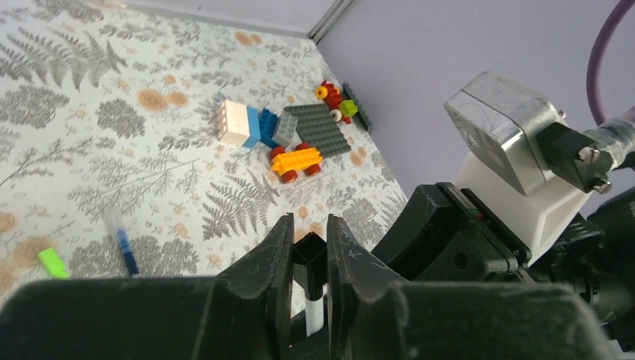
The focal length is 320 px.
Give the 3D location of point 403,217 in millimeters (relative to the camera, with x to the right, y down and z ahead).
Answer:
(46, 18, 174)

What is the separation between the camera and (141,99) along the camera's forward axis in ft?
1.52

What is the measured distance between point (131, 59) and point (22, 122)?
18.2 centimetres

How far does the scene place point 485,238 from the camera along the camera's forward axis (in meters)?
0.14

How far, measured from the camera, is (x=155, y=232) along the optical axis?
390mm

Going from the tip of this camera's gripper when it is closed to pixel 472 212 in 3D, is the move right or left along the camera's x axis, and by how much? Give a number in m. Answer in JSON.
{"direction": "right", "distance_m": 0.075}

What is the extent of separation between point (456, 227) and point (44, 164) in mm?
419

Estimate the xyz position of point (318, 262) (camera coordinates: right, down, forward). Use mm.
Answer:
(0, 33, 134)

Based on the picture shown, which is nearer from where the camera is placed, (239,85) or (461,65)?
(239,85)

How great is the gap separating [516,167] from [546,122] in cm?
1.9

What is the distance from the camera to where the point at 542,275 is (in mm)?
171

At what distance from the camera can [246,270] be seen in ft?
0.27

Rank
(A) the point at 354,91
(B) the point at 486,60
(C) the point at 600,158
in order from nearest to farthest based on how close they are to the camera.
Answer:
1. (C) the point at 600,158
2. (B) the point at 486,60
3. (A) the point at 354,91

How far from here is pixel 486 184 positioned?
0.512 ft

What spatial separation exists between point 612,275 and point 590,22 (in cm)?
61.5

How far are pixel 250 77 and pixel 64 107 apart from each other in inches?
12.91

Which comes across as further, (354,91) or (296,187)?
(354,91)

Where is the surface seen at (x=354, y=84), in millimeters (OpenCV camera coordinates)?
(98, -273, 888)

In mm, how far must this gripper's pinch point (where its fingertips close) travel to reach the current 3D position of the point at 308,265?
22

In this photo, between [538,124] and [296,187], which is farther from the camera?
[296,187]

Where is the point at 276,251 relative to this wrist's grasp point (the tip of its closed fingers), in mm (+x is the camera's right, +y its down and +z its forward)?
(-10, 2, -53)

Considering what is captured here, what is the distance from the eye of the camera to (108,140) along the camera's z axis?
406 millimetres

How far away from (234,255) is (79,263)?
0.17 m

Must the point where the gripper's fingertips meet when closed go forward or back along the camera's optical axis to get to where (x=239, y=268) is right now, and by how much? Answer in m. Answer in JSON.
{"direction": "back", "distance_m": 0.066}

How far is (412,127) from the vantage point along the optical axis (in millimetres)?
815

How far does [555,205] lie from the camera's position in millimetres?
128

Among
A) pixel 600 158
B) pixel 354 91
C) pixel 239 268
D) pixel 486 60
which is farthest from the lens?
pixel 354 91
